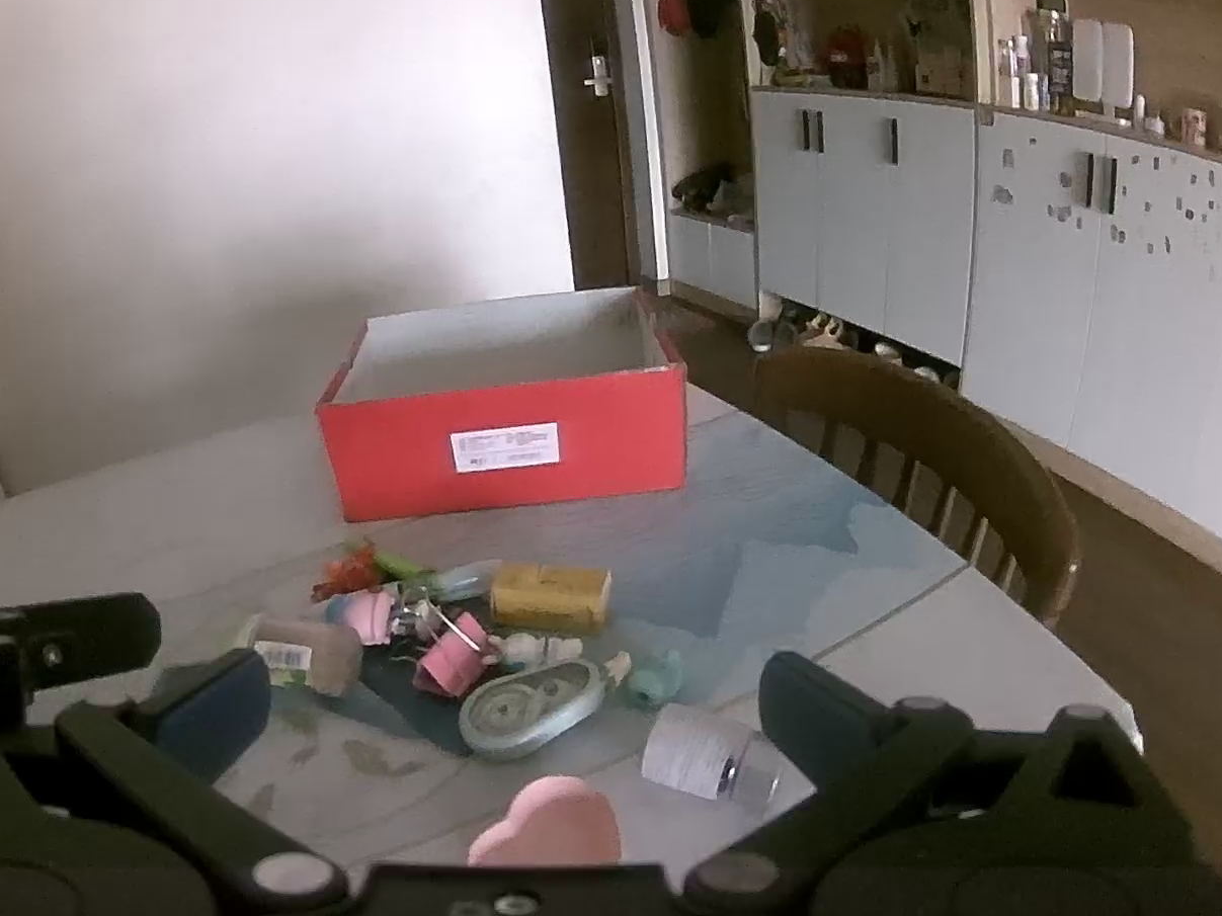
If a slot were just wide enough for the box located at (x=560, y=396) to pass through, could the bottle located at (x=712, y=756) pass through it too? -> Yes
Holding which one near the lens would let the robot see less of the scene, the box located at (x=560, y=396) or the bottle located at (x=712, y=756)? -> The box
